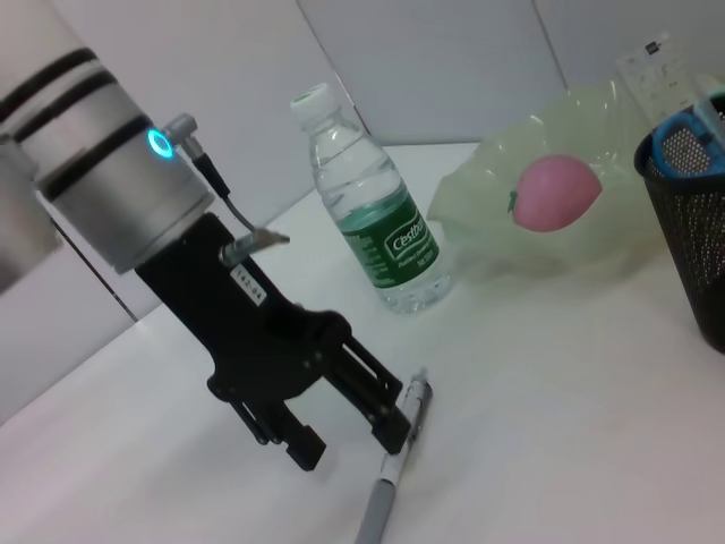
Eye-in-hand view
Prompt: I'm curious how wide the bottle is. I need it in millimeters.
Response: about 59 mm

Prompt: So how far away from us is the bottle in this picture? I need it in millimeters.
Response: about 487 mm

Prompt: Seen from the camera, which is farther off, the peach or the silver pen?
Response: the peach

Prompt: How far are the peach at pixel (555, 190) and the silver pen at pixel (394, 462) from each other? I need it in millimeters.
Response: about 211 mm

